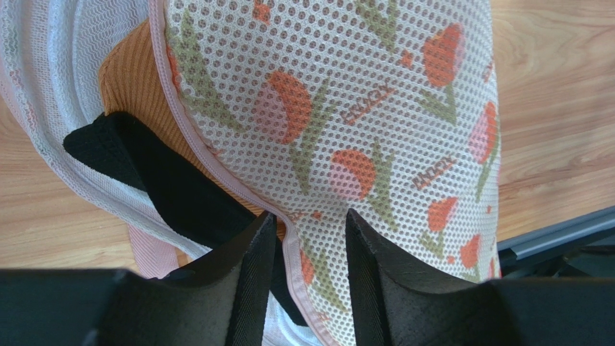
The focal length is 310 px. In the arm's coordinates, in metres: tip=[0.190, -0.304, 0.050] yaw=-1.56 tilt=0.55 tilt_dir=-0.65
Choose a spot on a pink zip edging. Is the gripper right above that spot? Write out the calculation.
Pink zip edging: at (297, 249)
Spot straight below the gripper: (310, 215)
Error right in the picture ≈ -0.008 m
Error up in the picture ≈ -0.014 m
Picture right, in the arm's axes = (cos(yaw), sin(yaw)) = (cos(-1.56), sin(-1.56)) = (0.011, -1.000)
Picture up, in the arm's axes = (-sin(yaw), cos(yaw)) = (1.000, 0.011)
Move = error right · picture right + error up · picture up = -0.008 · (0.011, -1.000) + (-0.014) · (1.000, 0.011) = (-0.014, 0.008) m
Target = tip + move = (0.190, -0.304) + (-0.014, 0.008) = (0.176, -0.296) m
Distance to move = √((-0.014)² + 0.008²) = 0.016 m
Lined up (within 0.02 m)? 0.016 < 0.02, so yes
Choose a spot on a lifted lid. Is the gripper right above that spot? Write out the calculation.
Lifted lid: at (361, 108)
Spot straight below the gripper: (310, 215)
Error right in the picture ≈ 0.019 m
Error up in the picture ≈ 0.052 m
Picture right, in the arm's axes = (cos(yaw), sin(yaw)) = (cos(-1.56), sin(-1.56)) = (0.011, -1.000)
Picture up, in the arm's axes = (-sin(yaw), cos(yaw)) = (1.000, 0.011)
Move = error right · picture right + error up · picture up = 0.019 · (0.011, -1.000) + 0.052 · (1.000, 0.011) = (0.052, -0.018) m
Target = tip + move = (0.190, -0.304) + (0.052, -0.018) = (0.242, -0.322) m
Distance to move = √(0.052² + (-0.018)²) = 0.055 m
Lined up (within 0.02 m)? 0.055 ≥ 0.02, so no
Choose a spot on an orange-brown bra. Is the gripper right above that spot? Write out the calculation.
Orange-brown bra: at (132, 80)
Spot straight below the gripper: (310, 215)
Error right in the picture ≈ -0.064 m
Error up in the picture ≈ 0.065 m
Picture right, in the arm's axes = (cos(yaw), sin(yaw)) = (cos(-1.56), sin(-1.56)) = (0.011, -1.000)
Picture up, in the arm's axes = (-sin(yaw), cos(yaw)) = (1.000, 0.011)
Move = error right · picture right + error up · picture up = -0.064 · (0.011, -1.000) + 0.065 · (1.000, 0.011) = (0.064, 0.065) m
Target = tip + move = (0.190, -0.304) + (0.064, 0.065) = (0.254, -0.239) m
Distance to move = √(0.064² + 0.065²) = 0.091 m
Lined up (within 0.02 m)? 0.091 ≥ 0.02, so no
